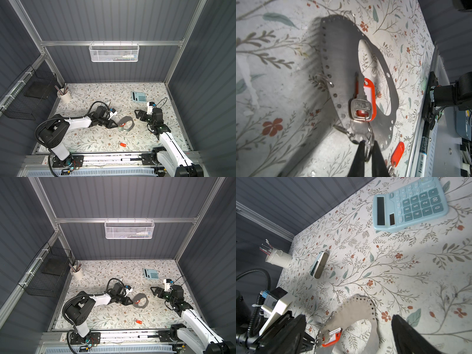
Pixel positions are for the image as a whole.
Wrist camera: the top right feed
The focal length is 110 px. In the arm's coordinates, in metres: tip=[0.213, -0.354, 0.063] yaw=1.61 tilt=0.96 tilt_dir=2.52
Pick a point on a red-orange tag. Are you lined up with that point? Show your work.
Red-orange tag: pixel (370, 93)
Going straight down, the gripper lands at: (340, 138)
Offset right in the picture ≈ 0.016 m
Offset up in the picture ≈ 0.049 m
Picture right, in the arm's axes = (cos(yaw), sin(yaw)) = (cos(1.61), sin(1.61)) = (-0.039, 0.999)
Picture up, in the arm's axes = (-sin(yaw), cos(yaw)) = (-0.999, -0.039)
Move = offset right · picture right + offset up · picture up = 0.016 · (-0.039, 0.999) + 0.049 · (-0.999, -0.039) = (-0.050, 0.014) m
Goal = tip + move = (0.213, -0.354) + (-0.050, 0.014) = (0.163, -0.340) m
Length of the move = √((-0.050)² + 0.014²) = 0.052 m
Lined up (within 0.02 m)? 0.052 ≥ 0.02, so no
